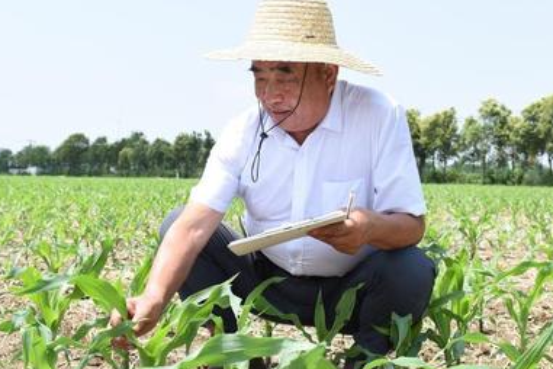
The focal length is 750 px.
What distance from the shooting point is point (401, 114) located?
109 inches

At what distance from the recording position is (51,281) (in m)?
2.23

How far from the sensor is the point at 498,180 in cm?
5145

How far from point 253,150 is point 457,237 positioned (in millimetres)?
6023

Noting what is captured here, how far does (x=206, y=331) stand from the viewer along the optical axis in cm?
368

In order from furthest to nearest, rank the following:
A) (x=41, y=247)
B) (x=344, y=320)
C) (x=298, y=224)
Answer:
(x=41, y=247)
(x=344, y=320)
(x=298, y=224)

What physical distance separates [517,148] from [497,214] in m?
46.4

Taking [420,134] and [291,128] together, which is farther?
[420,134]

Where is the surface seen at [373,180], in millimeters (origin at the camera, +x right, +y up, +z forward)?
(357, 13, 2744)

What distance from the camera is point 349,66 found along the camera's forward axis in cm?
256

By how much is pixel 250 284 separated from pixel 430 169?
5972 centimetres

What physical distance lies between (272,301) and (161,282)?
0.68 m

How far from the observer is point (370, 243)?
2.52 metres

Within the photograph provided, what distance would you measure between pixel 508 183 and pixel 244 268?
164ft

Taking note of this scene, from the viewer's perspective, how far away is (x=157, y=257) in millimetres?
2538

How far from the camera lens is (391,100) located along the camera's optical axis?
2.80m

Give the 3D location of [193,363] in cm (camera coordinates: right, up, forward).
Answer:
(-17, -37, 154)

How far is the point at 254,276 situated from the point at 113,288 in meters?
0.87

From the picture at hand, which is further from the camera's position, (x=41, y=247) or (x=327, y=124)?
(x=41, y=247)

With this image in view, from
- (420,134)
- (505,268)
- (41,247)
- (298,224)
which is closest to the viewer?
(298,224)

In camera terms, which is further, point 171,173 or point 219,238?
point 171,173

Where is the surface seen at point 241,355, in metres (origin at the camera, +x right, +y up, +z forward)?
(-0.07, -0.36, 1.57)

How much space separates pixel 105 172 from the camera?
2955 inches
